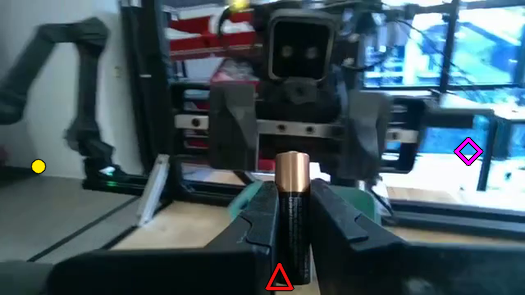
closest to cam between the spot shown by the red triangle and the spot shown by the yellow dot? The spot shown by the red triangle
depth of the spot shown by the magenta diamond 2.59 m
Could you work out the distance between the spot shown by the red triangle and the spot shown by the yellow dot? 3.76 m
